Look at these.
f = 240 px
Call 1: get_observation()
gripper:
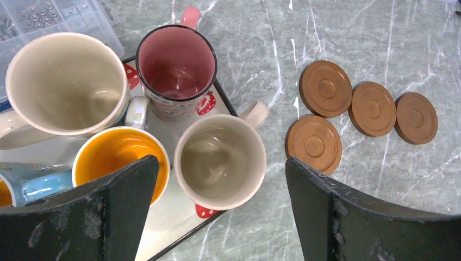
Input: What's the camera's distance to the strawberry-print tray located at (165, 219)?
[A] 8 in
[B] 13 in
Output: B
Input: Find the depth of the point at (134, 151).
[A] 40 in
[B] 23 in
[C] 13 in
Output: C
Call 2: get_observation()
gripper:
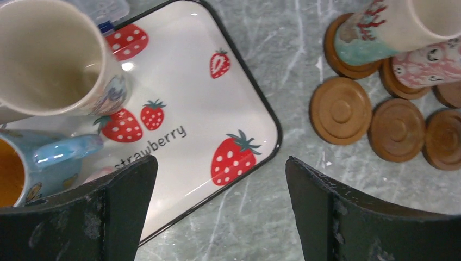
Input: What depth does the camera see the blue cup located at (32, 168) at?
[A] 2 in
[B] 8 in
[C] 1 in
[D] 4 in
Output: B
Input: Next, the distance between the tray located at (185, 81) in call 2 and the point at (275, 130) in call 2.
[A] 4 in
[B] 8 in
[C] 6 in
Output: C
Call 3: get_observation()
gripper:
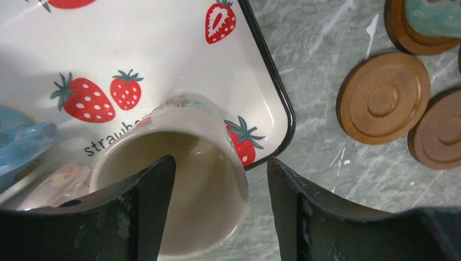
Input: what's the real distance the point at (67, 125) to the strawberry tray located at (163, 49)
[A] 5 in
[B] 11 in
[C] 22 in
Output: A
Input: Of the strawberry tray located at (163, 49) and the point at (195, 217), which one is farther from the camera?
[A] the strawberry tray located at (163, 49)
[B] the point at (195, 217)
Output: A
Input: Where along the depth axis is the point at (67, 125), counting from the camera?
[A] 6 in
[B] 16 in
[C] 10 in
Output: C
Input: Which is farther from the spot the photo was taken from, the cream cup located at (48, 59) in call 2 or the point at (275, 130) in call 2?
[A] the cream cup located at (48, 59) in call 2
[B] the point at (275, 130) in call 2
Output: B
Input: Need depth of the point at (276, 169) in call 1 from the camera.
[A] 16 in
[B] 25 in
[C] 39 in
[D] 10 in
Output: A
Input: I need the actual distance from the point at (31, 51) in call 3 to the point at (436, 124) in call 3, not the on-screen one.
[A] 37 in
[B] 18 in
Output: B
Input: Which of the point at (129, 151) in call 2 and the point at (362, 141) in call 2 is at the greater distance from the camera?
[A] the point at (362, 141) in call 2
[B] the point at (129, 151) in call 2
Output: A
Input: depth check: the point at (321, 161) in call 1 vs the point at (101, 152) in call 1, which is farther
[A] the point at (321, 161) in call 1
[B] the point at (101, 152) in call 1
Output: A
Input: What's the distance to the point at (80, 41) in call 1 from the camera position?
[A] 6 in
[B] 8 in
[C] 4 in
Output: B
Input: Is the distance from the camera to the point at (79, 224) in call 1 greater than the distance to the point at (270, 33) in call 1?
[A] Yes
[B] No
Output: B
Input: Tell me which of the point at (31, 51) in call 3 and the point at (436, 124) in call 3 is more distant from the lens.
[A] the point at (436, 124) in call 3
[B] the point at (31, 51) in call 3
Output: A
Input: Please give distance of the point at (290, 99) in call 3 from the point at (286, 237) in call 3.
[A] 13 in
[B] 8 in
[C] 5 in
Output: B
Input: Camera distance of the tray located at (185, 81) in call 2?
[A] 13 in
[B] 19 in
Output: A
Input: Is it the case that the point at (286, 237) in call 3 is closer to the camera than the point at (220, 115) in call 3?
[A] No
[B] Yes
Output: B
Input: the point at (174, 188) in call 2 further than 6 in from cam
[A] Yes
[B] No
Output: A
